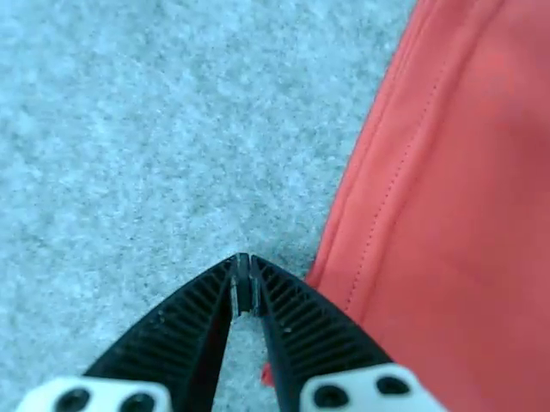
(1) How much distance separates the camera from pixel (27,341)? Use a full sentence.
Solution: The z-distance from the camera to pixel (27,341) is 140 millimeters.
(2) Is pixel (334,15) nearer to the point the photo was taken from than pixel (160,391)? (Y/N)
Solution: N
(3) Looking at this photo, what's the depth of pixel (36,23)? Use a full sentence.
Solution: Measured from the camera, pixel (36,23) is 129 millimeters away.
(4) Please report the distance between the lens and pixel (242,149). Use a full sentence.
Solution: The distance between the lens and pixel (242,149) is 130 millimeters.
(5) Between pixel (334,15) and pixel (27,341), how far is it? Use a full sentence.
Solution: Pixel (334,15) lies at a distance from pixel (27,341) of about 153 millimeters.
